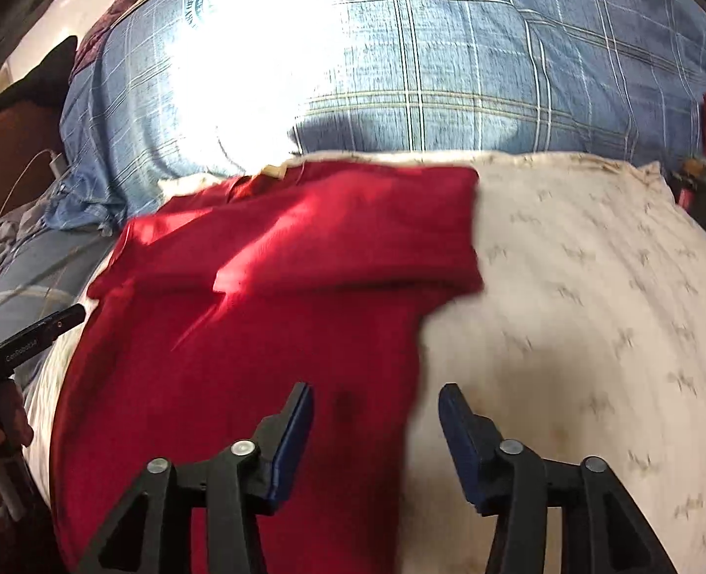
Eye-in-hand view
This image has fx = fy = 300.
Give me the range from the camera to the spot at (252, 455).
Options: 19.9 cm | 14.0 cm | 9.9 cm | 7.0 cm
7.0 cm
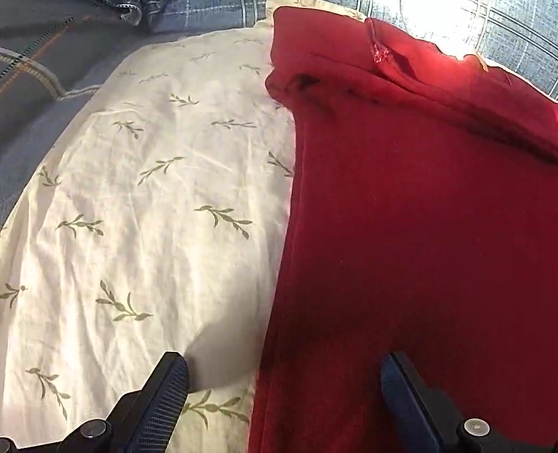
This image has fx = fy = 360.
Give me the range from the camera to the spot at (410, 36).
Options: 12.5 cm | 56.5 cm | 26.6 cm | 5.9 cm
26.6 cm
